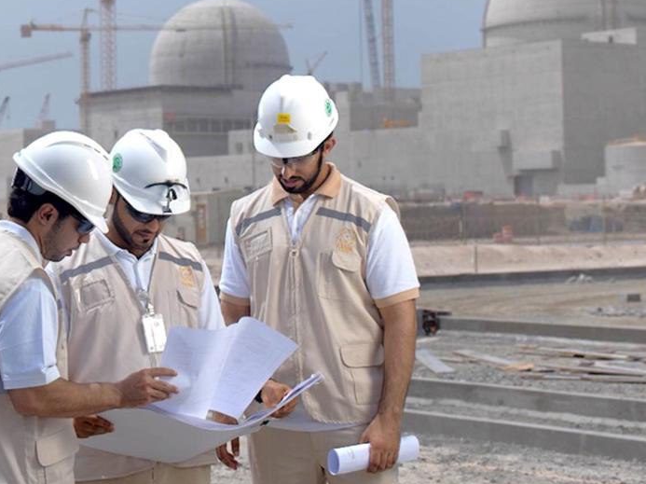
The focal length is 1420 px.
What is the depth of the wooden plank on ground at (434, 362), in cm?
1409.8
